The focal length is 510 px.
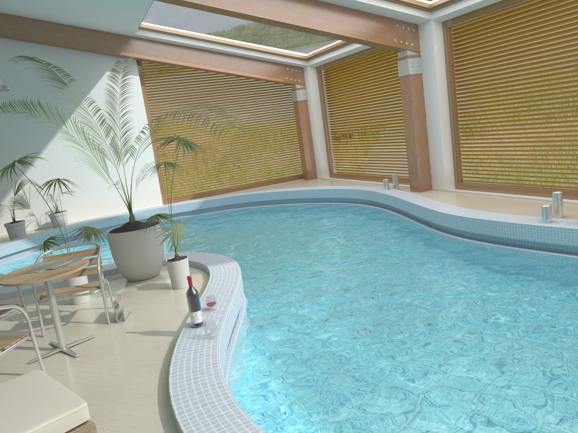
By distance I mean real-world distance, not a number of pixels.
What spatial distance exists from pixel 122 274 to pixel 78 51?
25.6 ft

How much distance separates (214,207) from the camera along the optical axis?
12.6 metres

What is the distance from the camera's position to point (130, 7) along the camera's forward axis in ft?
31.8

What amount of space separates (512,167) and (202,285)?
572 cm

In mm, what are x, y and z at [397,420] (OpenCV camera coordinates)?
(671, 1264, 3129)

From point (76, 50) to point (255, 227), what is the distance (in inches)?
246

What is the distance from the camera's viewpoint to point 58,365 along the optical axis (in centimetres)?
402

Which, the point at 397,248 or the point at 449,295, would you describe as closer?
the point at 449,295

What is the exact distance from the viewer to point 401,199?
8795 millimetres

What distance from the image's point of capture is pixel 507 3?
25.0ft

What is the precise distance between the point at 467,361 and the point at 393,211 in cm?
596

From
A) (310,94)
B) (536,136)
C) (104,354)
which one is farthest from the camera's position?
(310,94)

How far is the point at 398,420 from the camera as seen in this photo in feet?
10.2

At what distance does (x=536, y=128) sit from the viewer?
789cm

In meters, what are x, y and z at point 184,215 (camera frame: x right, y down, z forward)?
(-2.58, -0.01, 12.48)

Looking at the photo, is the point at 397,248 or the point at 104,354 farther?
the point at 397,248

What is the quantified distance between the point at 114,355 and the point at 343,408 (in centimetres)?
191

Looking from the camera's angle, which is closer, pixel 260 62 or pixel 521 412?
pixel 521 412

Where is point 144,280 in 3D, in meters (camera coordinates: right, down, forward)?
(-1.77, 0.78, 6.19)

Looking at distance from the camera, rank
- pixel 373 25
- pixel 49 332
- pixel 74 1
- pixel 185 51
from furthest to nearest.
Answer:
pixel 185 51 > pixel 74 1 > pixel 373 25 > pixel 49 332

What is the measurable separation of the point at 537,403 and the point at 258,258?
4.83m

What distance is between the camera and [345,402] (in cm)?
340

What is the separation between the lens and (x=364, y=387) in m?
3.56
